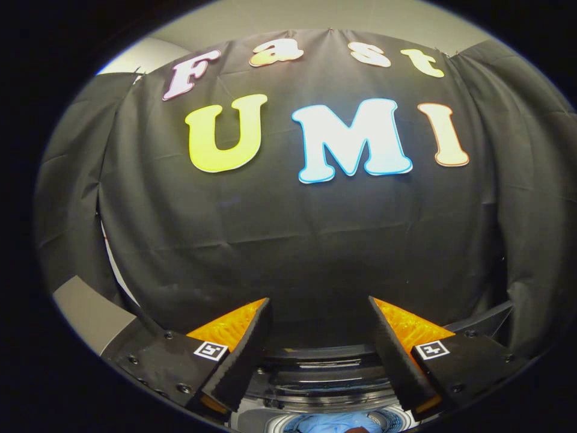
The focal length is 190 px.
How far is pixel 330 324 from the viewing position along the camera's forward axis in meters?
0.66

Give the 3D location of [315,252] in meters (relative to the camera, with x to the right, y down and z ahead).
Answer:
(0.087, 0.134, 0.620)

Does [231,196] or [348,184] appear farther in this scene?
[231,196]

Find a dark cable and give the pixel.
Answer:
[483, 319]

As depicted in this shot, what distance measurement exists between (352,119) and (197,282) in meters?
0.89

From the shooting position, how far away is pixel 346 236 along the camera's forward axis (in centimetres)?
58.7

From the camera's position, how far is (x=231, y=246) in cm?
66.8

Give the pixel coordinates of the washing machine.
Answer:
(324, 385)

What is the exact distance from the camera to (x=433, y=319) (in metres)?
0.55

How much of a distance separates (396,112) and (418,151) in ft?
0.56

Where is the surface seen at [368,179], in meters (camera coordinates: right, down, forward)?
(0.238, -0.130, 0.540)

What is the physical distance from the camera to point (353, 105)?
19.77 inches

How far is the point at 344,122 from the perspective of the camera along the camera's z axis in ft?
1.71

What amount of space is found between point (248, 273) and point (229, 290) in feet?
0.44

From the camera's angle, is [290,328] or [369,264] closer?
[369,264]

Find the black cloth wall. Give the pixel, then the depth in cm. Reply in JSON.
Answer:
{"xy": [318, 240], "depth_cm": 61.1}

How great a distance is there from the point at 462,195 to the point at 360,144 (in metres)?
0.42

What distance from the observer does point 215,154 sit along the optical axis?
0.62 metres

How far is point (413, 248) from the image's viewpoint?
1.771ft
